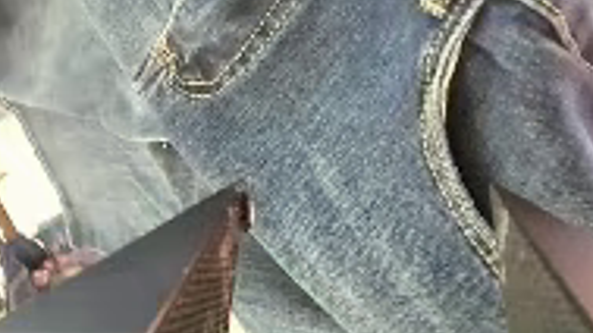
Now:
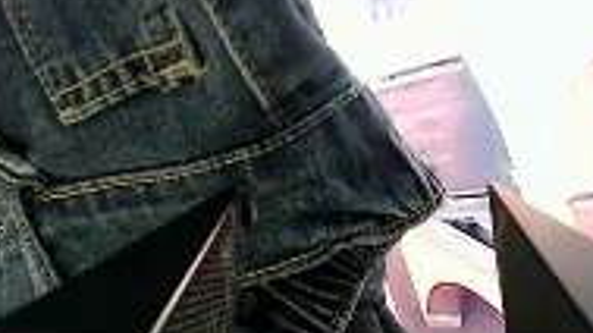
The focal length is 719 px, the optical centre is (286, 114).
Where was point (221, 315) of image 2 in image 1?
on the gripper
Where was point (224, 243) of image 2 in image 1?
on the gripper
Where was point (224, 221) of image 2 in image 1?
on the gripper
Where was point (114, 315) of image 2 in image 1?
on the gripper
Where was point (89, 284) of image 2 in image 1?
on the gripper
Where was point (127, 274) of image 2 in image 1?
on the gripper
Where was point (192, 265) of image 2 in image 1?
on the gripper
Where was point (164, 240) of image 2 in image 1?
on the gripper
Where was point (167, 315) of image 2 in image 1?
on the gripper
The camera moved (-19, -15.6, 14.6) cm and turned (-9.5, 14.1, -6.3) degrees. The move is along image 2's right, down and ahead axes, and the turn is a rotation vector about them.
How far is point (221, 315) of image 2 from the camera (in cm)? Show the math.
Same point in image 1: it moves with the camera, so can't triangulate
Depth by eye ~ 14.8 cm
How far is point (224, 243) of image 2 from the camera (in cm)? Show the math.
Same point in image 1: it moves with the camera, so can't triangulate
Depth by eye ~ 14.5 cm
